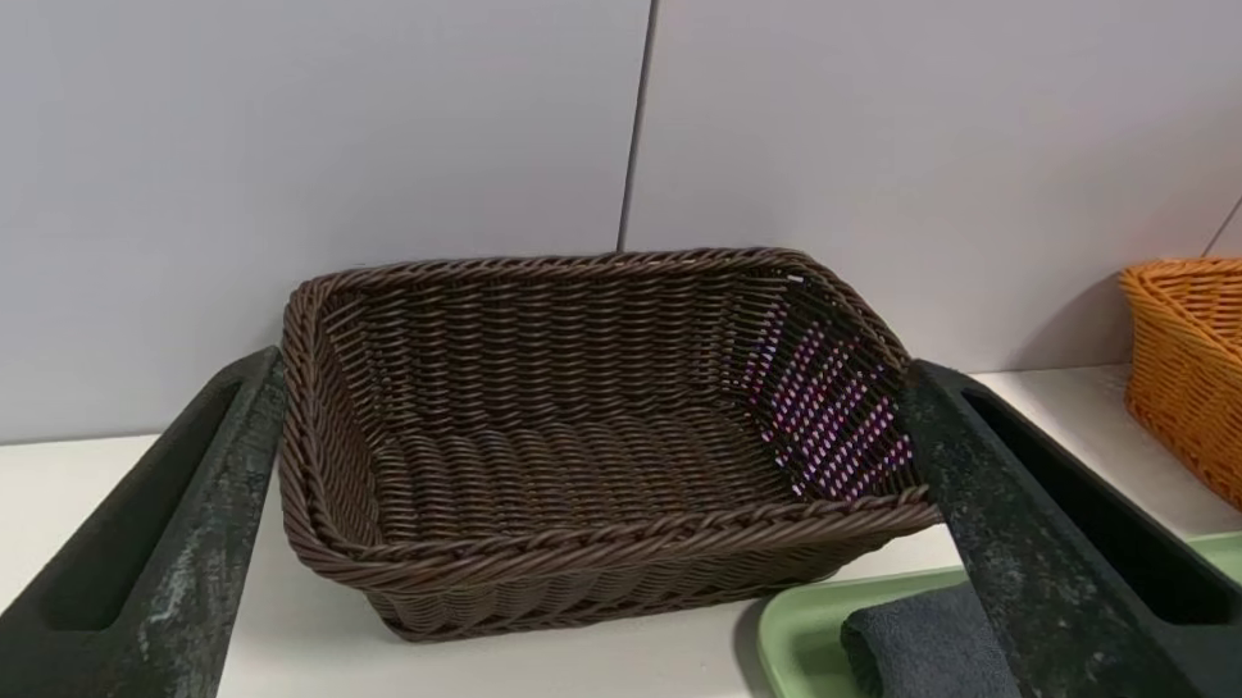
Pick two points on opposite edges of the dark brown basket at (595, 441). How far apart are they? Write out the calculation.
Actual size ≈ 18.8 cm
Edges: (584, 257), (621, 615)
Size in pixels = √((621 − 584)² + (615 − 257)²) = 360 px
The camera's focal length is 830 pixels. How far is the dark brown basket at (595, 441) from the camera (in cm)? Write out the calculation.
Depth = focal length × actual size / size in pixels = 830 × 18.8 / 360 = 43.3 cm
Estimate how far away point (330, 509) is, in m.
0.330
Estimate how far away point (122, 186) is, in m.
0.387
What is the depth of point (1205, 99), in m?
0.461
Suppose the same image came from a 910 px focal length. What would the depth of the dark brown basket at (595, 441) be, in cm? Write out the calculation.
Depth = focal length × actual size / size in pixels = 910 × 18.8 / 360 = 47.5 cm
